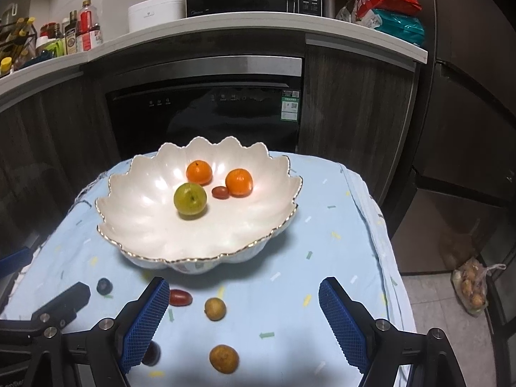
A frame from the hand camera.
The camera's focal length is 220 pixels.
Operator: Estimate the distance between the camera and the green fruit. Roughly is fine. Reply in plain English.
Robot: Close to 292 mm.
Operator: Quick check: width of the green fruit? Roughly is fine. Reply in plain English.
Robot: About 48 mm, judging by the image.
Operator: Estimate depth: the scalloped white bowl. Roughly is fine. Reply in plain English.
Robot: Close to 305 mm.
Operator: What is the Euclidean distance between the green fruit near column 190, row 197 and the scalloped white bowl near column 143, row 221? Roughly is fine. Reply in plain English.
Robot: Looks like 86 mm.
